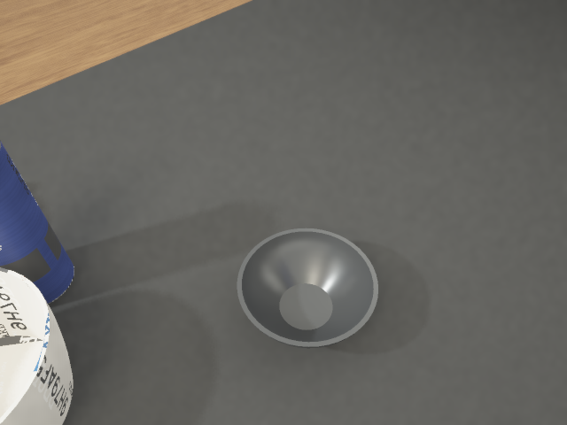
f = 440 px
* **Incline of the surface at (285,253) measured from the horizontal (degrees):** 52°
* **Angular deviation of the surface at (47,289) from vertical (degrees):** 0°
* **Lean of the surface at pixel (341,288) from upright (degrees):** 46°
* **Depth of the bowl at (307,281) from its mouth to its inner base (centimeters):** 3.2 centimeters
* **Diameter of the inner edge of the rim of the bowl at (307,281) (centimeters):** 9.2 centimeters
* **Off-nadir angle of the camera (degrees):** 43°
